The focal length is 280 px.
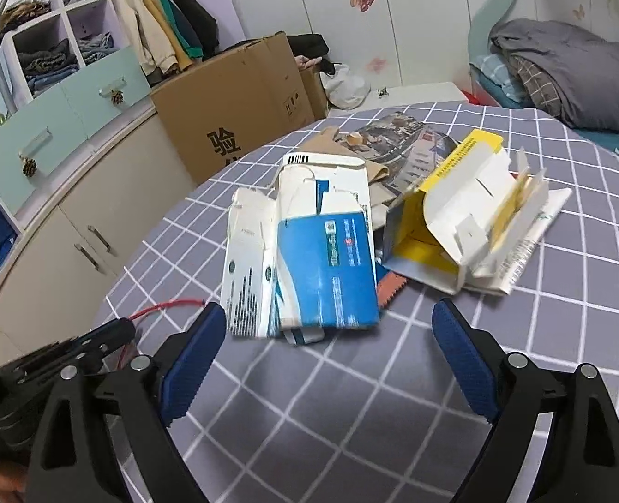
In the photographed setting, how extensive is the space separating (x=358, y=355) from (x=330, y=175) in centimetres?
10.6

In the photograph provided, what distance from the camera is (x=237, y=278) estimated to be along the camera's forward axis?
6.48 inches

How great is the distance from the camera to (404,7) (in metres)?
0.89

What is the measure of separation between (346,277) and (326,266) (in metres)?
0.01

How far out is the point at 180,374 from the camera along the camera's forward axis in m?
0.07

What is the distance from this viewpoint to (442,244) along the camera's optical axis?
0.11 meters

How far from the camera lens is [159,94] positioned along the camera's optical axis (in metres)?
0.76

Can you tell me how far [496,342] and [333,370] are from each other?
85 mm

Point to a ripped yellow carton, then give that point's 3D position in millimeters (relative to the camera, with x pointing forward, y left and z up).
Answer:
(448,200), at (117, -63, 23)

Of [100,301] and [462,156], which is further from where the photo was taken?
[100,301]

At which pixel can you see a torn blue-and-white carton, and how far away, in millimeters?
(323,273), 137 millimeters

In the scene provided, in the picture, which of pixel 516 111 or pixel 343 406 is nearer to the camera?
pixel 343 406

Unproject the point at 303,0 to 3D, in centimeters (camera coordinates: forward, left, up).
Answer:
(96.0, 5.3, 118.4)

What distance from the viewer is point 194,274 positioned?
0.735 ft

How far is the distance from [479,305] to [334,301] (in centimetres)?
7.9

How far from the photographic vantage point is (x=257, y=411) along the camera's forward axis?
5.24 inches

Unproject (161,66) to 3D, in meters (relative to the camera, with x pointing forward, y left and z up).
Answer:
(0.835, 0.606, 0.708)

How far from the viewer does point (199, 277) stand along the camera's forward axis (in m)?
0.22

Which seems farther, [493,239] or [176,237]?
[176,237]
